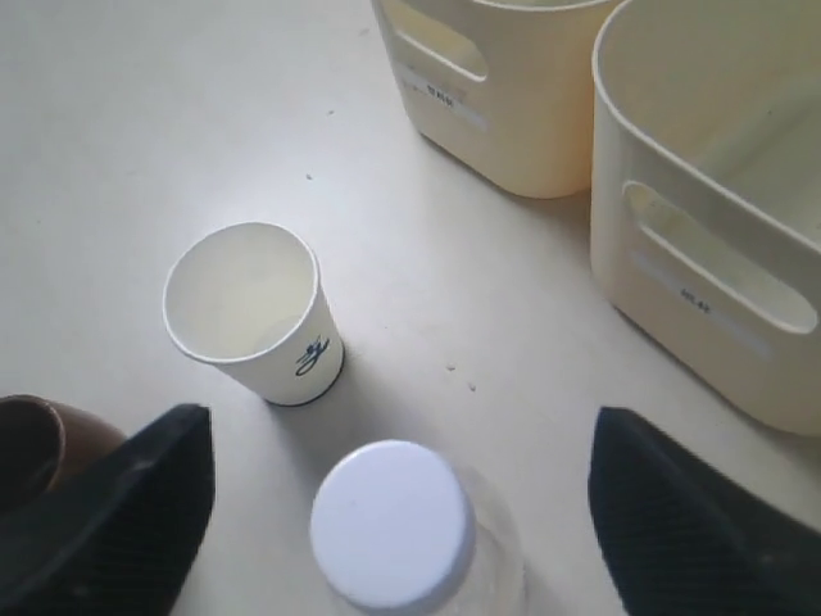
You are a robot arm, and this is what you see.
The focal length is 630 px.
what's the side-to-side gap from the fingers to the white paper cup From here, 86 mm left.
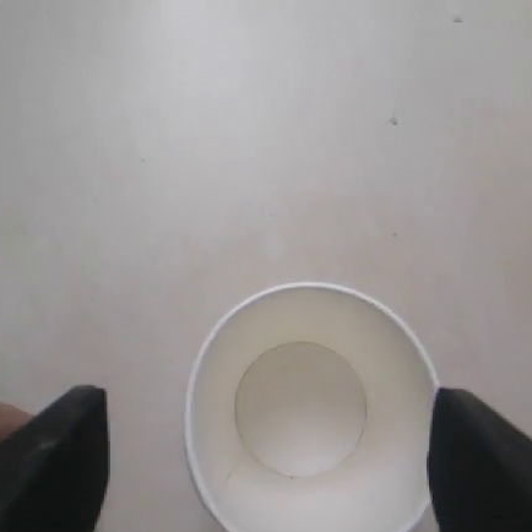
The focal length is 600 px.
what's the side-to-side gap from the fingers to the white paper cup From here, 17 mm right.
